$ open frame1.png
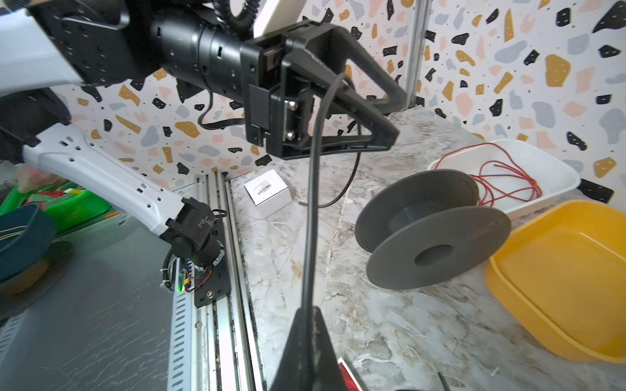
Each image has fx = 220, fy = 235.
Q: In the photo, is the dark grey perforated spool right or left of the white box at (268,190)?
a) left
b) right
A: b) right
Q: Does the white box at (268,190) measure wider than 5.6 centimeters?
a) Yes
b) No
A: a) Yes
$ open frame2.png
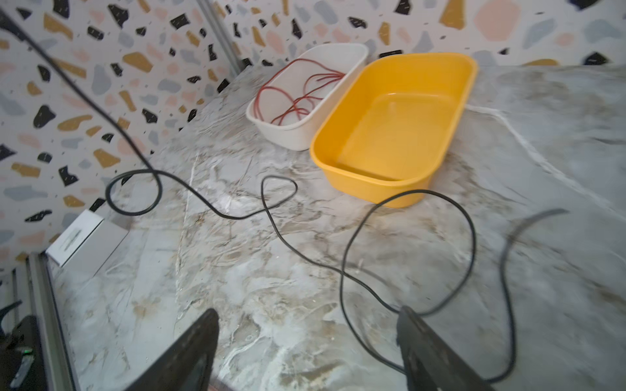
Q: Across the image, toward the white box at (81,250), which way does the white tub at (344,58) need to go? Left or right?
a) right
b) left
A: b) left
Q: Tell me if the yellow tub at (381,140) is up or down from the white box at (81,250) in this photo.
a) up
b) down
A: a) up
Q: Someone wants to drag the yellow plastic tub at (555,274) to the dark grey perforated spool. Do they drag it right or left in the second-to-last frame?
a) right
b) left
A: b) left
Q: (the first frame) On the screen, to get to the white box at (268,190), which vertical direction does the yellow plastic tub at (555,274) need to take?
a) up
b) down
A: a) up
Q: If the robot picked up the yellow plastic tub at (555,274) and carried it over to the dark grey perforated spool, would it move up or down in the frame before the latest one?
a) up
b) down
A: a) up
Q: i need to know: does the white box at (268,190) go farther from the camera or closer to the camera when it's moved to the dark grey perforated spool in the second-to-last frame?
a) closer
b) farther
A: a) closer
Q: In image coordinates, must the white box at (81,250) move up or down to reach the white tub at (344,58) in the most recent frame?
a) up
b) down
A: a) up
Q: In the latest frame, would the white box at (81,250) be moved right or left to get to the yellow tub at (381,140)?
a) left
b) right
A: b) right
